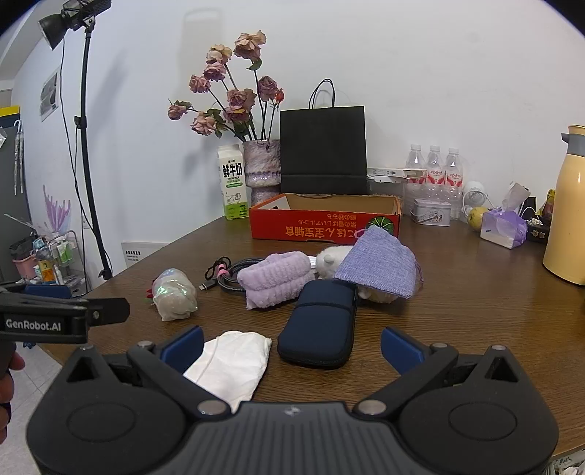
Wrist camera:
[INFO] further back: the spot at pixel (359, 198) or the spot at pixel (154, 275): the spot at pixel (359, 198)
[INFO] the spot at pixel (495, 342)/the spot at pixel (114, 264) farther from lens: the spot at pixel (114, 264)
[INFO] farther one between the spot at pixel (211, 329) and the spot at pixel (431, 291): the spot at pixel (431, 291)
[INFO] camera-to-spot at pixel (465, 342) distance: 25.0 cm
